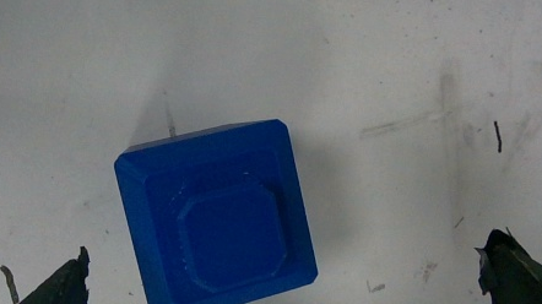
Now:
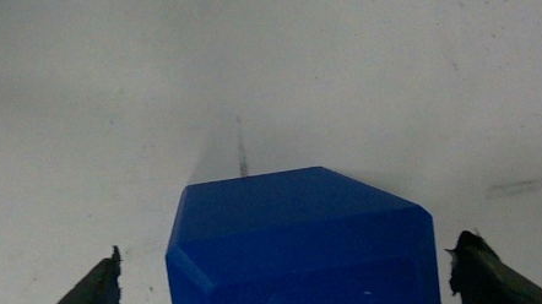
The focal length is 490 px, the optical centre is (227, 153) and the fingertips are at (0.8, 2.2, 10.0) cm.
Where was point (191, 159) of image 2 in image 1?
[130, 126]
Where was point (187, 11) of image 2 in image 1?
[117, 12]
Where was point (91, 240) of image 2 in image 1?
[55, 197]
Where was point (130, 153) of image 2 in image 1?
[81, 126]
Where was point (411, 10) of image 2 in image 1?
[289, 0]
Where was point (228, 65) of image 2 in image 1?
[153, 51]
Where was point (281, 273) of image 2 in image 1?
[189, 164]
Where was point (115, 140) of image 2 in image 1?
[69, 117]
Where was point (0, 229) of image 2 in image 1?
out of view
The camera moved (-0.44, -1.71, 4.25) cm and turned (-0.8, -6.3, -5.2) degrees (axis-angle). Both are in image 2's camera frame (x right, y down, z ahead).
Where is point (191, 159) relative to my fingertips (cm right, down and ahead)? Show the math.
Same point in image 1: (130, 126)
Lens distortion: small
Without the rotation = (130, 126) rotated by (0.8, 6.3, 5.2) degrees = (188, 113)
Disparity in y = 113 − 159 = -46 px
Pixels from centre = 113 − 153 = -40 px
Depth = (focal length × move down − pixels from centre × move ahead) ÷ disparity = (490 × (-1.71) − (-40) × 4.25) ÷ (-46) = (-837.9 − (-170)) ÷ (-46) = -667.9 ÷ (-46) = 14.5 cm
Right of the camera = (x − centre x) × depth ÷ focal length = (191 − 227) × 14.5 ÷ 490 = -1.1 cm
Down from the camera = (y − centre y) × depth ÷ focal length = (159 − 153) × 14.5 ÷ 490 = 0.2 cm
Offset = (right, down, depth) − fingertips = (-1.1, 0.2, 14.5) − (0.8, 2.2, 10.0) = (-1.9, -2.0, 4.5) cm
Between the fingers? no
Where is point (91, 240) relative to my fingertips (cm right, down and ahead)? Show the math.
Same point in image 1: (55, 197)
Lens distortion: small
Without the rotation = (55, 197) rotated by (0.8, 6.3, 5.2) degrees = (111, 176)
Disparity in y = 176 − 240 = -64 px
Pixels from centre = 176 − 153 = 23 px
Depth = (focal length × move down − pixels from centre × move ahead) ÷ disparity = (490 × (-1.71) − 23 × 4.25) ÷ (-64) = (-837.9 − 97.75) ÷ (-64) = -935.65 ÷ (-64) = 14.6 cm
Right of the camera = (x − centre x) × depth ÷ focal length = (91 − 227) × 14.6 ÷ 490 = -4.1 cm
Down from the camera = (y − centre y) × depth ÷ focal length = (240 − 153) × 14.6 ÷ 490 = 2.6 cm
Offset = (right, down, depth) − fingertips = (-4.1, 2.6, 14.6) − (0.8, 2.2, 10.0) = (-4.9, 0.4, 4.6) cm
Between the fingers? no
